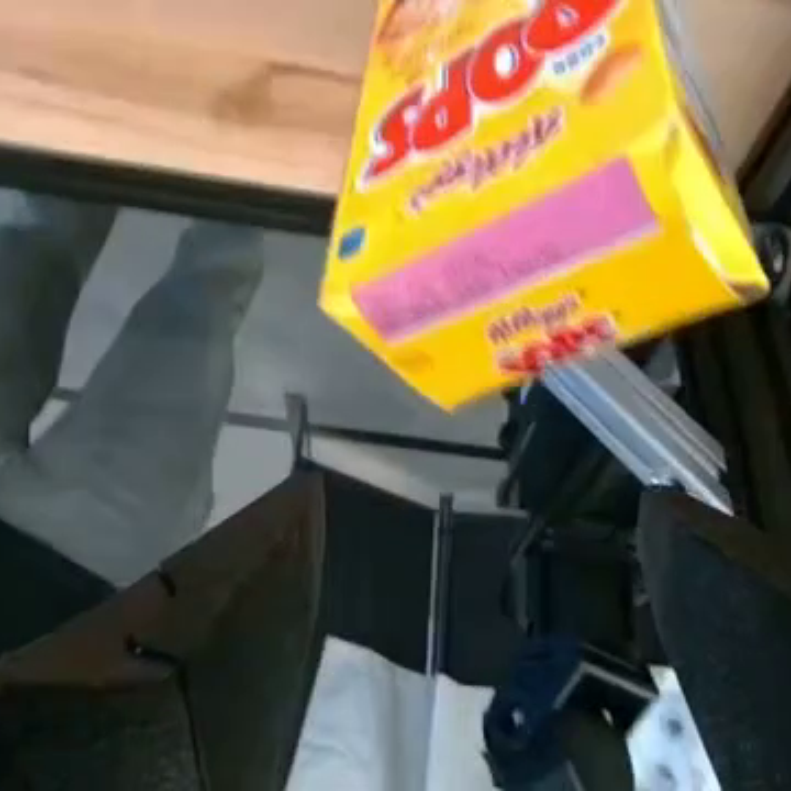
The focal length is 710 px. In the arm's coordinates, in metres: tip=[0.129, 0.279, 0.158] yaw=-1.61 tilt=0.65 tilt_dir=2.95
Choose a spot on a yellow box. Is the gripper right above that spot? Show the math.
Yellow box: pixel (526, 187)
Where the gripper would land: (501, 317)
Error right in the image ≈ 0.001 m
Error up in the image ≈ 0.021 m
Image right, in the arm's axes = (cos(yaw), sin(yaw)) = (cos(-1.61), sin(-1.61)) = (-0.039, -0.999)
Image up, in the arm's axes = (-sin(yaw), cos(yaw)) = (0.999, -0.039)
Move = error right × image right + error up × image up = 0.001 × (-0.039, -0.999) + 0.021 × (0.999, -0.039) = (0.021, -0.002) m
New position = tip + move = (0.129, 0.279) + (0.021, -0.002) = (0.150, 0.277) m
Distance to move = √(0.021² + (-0.002)²) = 0.021 m
Lined up (within 0.02 m)? 0.021 ≥ 0.02, so no
